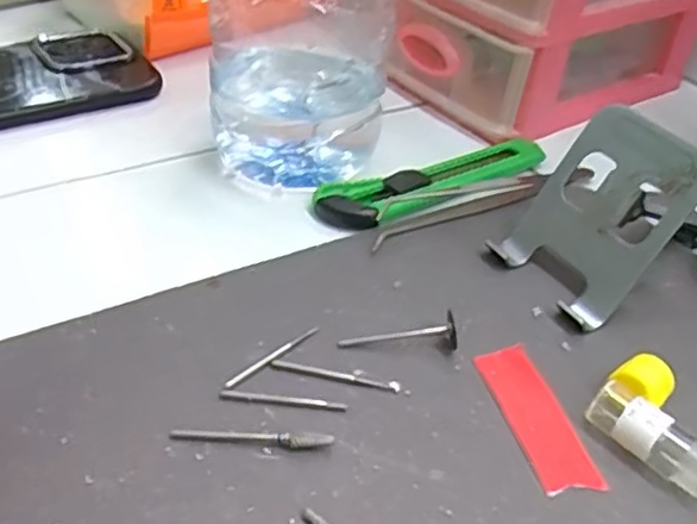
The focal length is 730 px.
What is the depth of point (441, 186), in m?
0.358
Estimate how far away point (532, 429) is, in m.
0.252
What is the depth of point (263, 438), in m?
0.232
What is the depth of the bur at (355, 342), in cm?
27.2
